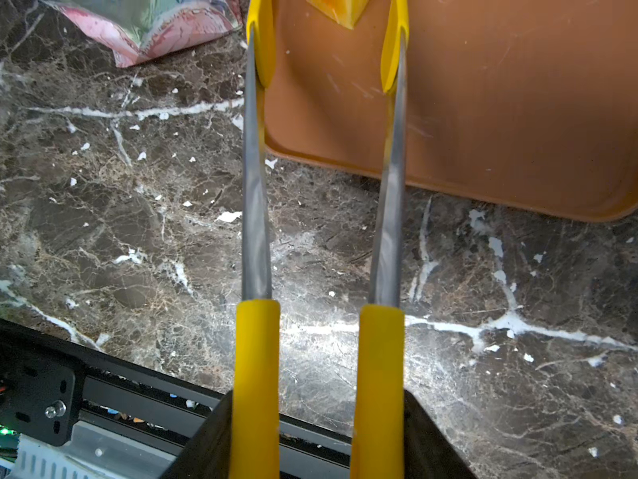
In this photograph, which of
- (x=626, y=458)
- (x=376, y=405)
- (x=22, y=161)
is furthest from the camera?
(x=22, y=161)

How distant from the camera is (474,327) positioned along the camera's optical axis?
0.638 feet

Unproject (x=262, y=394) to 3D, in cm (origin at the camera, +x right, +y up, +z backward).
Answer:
(-1.6, -4.0, -7.4)

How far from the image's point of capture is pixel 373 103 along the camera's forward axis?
19.7 cm

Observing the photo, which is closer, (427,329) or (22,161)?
(427,329)

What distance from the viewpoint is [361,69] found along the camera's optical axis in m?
0.197

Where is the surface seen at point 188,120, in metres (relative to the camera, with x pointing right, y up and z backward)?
(-0.106, 0.089, -0.218)

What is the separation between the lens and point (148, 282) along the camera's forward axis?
0.225 meters

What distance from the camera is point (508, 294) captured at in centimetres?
19.2

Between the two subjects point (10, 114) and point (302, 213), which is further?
point (10, 114)

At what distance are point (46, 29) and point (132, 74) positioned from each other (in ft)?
0.291

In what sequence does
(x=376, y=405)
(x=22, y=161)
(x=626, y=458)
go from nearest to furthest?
(x=376, y=405) → (x=626, y=458) → (x=22, y=161)

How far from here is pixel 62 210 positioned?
0.233 m

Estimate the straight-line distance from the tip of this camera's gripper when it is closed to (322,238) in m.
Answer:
0.125

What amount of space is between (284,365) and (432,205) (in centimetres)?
16.1

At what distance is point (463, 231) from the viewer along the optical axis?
0.195m

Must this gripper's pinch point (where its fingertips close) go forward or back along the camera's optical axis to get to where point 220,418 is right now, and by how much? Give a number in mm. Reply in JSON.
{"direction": "back", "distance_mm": 20}

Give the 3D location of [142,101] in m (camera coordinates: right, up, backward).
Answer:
(-0.146, 0.106, -0.223)

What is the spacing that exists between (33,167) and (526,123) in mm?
397

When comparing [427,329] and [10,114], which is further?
[10,114]

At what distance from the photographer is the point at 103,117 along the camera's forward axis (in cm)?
22.7

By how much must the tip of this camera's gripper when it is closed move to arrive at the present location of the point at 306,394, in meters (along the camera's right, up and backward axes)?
(-0.009, -0.061, -0.116)

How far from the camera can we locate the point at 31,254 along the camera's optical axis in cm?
23.8

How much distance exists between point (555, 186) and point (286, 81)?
20.1 cm

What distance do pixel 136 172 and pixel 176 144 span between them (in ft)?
0.137

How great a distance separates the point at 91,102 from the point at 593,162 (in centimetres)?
38.3

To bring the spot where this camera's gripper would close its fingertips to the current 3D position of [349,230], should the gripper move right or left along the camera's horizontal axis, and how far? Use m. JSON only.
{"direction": "right", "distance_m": 0.024}
